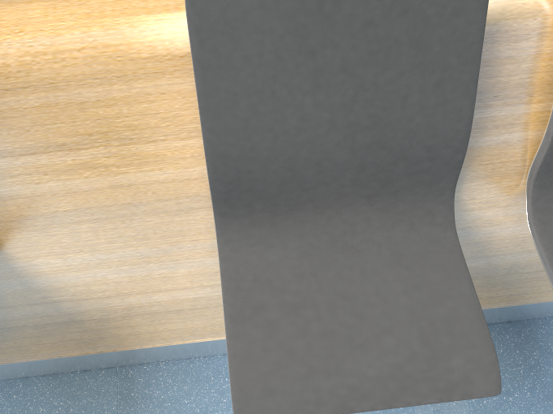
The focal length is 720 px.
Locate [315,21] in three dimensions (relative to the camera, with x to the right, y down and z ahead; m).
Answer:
(0.06, -0.30, 1.18)

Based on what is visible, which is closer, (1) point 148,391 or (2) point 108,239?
(2) point 108,239

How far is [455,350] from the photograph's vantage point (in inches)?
52.1

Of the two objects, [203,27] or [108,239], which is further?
[108,239]

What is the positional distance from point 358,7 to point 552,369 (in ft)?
3.42

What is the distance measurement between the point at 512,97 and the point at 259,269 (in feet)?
1.94

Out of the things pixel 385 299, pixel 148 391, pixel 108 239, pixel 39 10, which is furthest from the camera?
pixel 148 391

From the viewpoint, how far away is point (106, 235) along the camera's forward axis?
1.48m

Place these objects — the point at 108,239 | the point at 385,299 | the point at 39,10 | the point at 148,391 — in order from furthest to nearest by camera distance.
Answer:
1. the point at 148,391
2. the point at 108,239
3. the point at 385,299
4. the point at 39,10

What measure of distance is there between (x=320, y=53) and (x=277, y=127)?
155mm

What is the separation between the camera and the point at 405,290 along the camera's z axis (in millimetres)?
1406

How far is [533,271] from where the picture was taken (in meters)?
1.69

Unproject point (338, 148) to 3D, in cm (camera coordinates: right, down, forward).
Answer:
(11, -11, 133)

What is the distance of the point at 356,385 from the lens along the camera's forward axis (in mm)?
1293

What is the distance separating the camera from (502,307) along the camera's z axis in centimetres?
175

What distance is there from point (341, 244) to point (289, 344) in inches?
9.9

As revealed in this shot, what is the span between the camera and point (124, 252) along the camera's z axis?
4.98 feet

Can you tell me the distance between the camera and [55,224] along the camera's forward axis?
1.45 m

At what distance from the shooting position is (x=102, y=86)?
128 cm

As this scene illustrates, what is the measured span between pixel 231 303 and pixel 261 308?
0.20 feet

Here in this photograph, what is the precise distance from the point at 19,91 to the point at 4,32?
101mm

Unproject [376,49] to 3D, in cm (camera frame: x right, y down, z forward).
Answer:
(17, -26, 122)

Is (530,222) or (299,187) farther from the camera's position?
(530,222)
